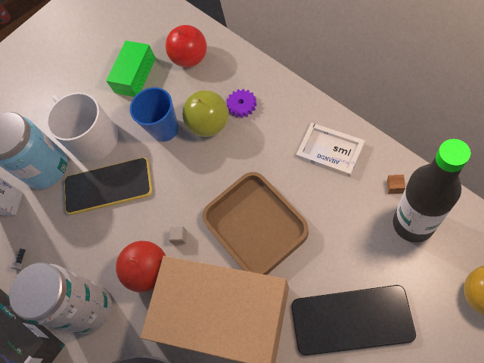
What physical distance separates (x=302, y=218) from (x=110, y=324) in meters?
0.325

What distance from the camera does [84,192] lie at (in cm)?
78.5

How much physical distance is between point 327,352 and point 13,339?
16.92 inches

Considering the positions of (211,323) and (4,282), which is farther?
(4,282)

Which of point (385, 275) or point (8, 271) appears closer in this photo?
point (385, 275)

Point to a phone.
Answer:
(352, 320)

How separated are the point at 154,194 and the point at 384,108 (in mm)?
689

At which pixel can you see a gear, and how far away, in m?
(243, 107), 0.799 m

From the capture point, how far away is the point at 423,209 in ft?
1.848

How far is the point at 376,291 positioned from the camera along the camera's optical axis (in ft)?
2.141

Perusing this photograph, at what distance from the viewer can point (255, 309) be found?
613mm

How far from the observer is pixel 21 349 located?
0.644 m

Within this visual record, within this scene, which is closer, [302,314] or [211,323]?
[211,323]

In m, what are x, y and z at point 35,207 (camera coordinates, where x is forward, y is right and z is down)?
(0.798, -0.350, 0.044)

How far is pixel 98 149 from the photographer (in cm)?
79.2

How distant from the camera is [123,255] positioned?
66.9 cm

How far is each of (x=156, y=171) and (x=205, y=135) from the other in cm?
10.3

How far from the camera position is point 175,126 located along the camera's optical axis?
794mm

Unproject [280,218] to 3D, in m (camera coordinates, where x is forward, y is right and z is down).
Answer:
(0.721, 0.060, 0.056)
